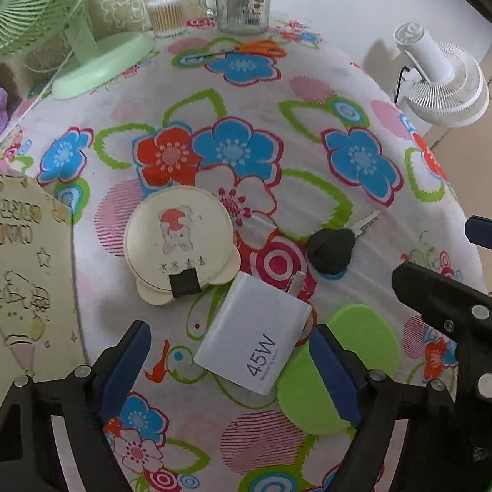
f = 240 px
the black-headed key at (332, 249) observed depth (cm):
14.8
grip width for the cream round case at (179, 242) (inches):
2.9
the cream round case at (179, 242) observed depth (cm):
14.9
